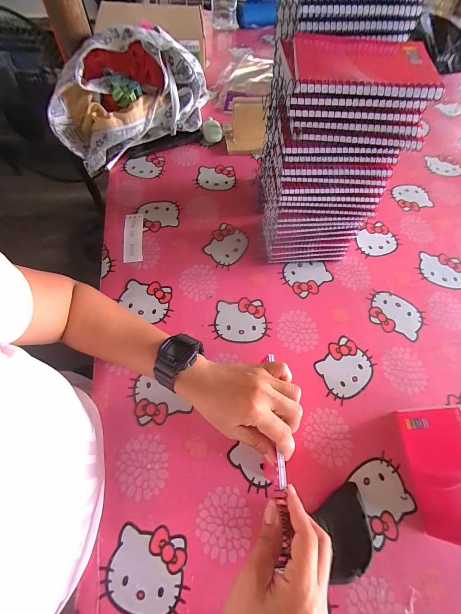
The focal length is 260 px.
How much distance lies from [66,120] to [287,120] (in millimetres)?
492

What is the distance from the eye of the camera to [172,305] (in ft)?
1.346

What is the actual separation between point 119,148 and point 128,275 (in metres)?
0.317

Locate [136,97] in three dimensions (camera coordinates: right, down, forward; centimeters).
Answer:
(-19.2, -42.8, 53.2)

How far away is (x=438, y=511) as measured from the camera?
289 mm

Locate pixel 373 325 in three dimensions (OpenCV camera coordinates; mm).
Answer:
(225, 29, 410)

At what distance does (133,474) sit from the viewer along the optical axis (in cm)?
31.4

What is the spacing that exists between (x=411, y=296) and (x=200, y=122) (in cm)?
55.1

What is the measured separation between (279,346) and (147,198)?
1.248 feet

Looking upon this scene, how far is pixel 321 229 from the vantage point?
0.388 m

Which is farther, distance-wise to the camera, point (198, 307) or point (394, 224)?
point (394, 224)

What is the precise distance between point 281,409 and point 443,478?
21.5cm

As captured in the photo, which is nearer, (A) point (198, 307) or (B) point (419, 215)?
(A) point (198, 307)

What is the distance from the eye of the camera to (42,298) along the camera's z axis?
0.297 metres

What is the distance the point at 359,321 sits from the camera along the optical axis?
0.412m

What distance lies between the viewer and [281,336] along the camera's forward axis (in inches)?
15.56

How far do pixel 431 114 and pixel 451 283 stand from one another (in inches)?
20.92

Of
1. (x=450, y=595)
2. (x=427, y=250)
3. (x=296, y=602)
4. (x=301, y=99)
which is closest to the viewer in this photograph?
(x=296, y=602)

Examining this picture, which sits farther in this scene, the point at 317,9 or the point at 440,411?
the point at 440,411

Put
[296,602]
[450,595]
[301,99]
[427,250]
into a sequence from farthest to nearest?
[427,250]
[450,595]
[301,99]
[296,602]

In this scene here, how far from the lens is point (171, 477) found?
314mm

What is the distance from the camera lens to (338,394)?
1.187 ft

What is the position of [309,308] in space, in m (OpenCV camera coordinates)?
(0.128, 0.002, 0.419)
